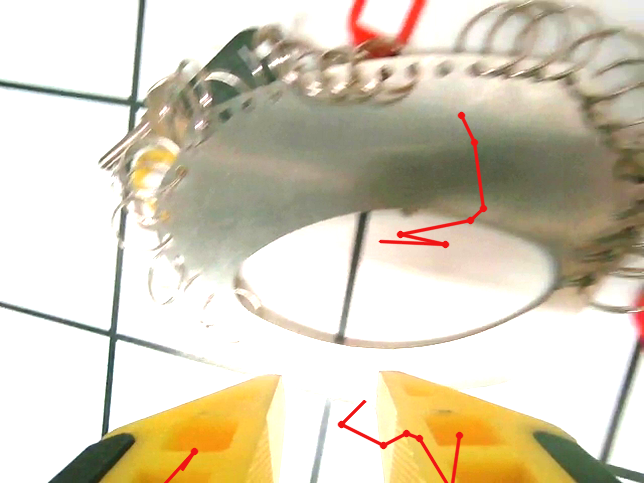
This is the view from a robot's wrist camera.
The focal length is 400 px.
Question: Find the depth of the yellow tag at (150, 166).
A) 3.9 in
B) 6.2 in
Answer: B)

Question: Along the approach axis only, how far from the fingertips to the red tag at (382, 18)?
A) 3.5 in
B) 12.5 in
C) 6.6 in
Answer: A)

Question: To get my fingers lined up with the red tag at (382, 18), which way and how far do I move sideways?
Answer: right: 0.7 in

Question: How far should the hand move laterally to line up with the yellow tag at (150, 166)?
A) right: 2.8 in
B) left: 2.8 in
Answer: B)

